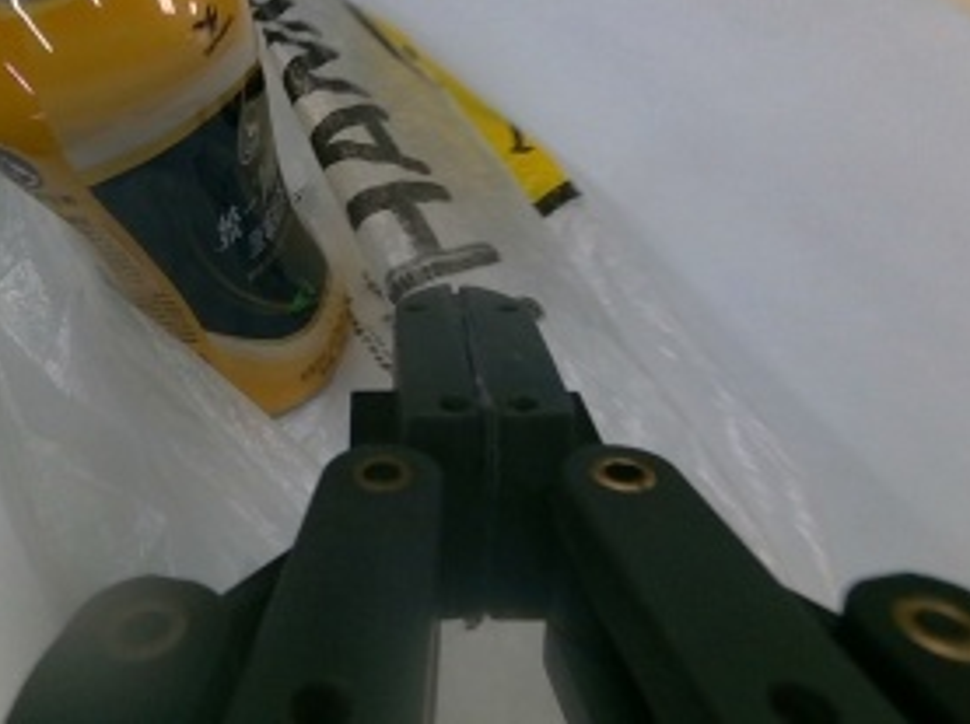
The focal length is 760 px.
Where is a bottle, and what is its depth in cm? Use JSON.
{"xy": [92, 33], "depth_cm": 12.5}
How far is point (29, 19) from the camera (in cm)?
12.3
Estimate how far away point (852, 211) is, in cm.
24.6
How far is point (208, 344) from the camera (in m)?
0.20
